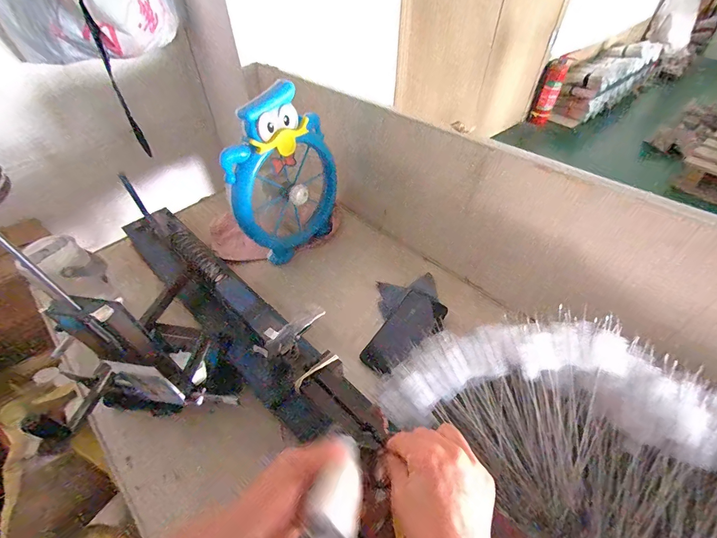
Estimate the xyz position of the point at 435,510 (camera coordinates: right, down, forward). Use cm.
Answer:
(5.5, 17.2, 24.0)

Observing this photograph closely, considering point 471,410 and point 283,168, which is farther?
point 283,168

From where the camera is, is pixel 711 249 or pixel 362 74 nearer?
pixel 711 249

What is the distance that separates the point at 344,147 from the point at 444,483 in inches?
29.98

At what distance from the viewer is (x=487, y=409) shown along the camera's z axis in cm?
41.3

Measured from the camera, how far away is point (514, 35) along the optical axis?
2.110 meters

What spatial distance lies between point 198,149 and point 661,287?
1.313 meters

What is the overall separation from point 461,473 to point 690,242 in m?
0.374

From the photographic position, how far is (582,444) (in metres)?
0.388

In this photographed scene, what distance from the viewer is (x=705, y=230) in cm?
37.0

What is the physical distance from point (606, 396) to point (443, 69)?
1.861m

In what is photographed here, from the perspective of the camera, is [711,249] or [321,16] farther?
[321,16]

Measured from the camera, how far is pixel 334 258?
75.5 cm

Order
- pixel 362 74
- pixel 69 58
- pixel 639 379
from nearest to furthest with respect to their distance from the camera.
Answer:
pixel 639 379 < pixel 69 58 < pixel 362 74

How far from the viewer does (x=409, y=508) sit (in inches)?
10.00

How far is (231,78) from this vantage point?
1.050 metres

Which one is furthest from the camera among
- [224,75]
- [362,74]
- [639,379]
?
[362,74]

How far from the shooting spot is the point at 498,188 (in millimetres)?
520

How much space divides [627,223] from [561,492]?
0.333 m

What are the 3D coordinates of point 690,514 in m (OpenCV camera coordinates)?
(0.348, 0.257, 0.353)

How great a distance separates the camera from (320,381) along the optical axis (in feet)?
1.232

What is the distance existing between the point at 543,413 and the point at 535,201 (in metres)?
0.286

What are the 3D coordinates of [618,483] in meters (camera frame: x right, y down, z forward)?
(0.291, 0.240, 0.377)
